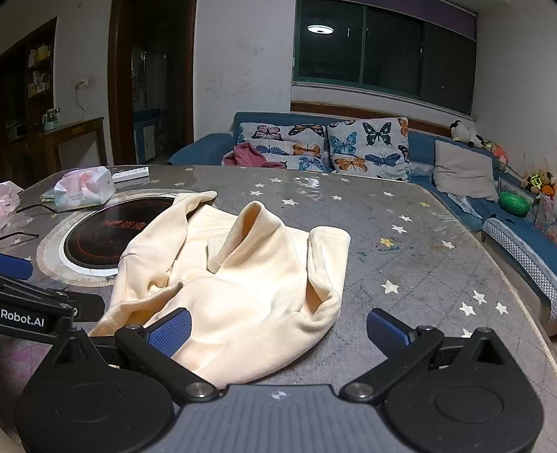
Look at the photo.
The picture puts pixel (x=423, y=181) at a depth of 6.2 ft.
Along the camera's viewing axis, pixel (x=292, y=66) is 6.0 ft out.
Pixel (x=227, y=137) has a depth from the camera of 5.8 ft.
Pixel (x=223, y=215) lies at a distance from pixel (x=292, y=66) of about 6.2 ft.
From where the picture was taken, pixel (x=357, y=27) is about 7.0 ft away.
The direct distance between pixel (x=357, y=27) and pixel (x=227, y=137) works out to 6.1 ft.
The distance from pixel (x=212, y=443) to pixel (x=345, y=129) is 6.5 ft.
